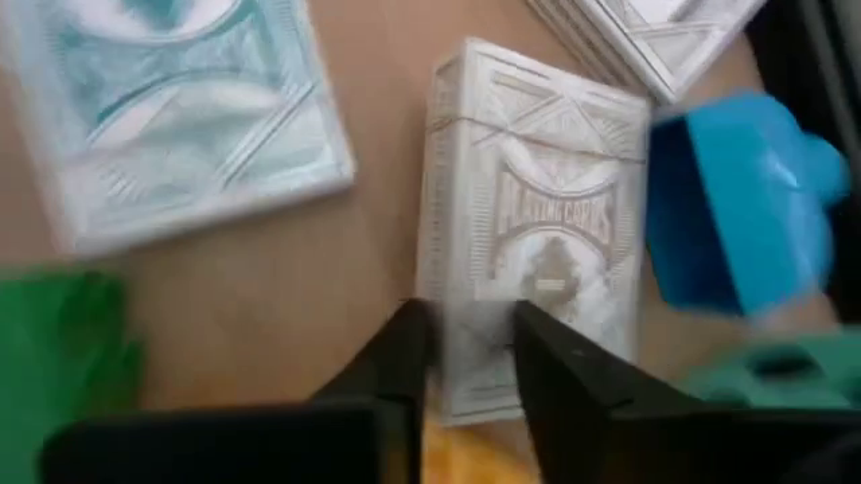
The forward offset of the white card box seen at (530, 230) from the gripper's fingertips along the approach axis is 0.01 meters.
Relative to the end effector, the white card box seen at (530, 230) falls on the right.
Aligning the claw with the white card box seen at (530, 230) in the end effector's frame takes 0.01 meters to the right and 0.02 meters up.
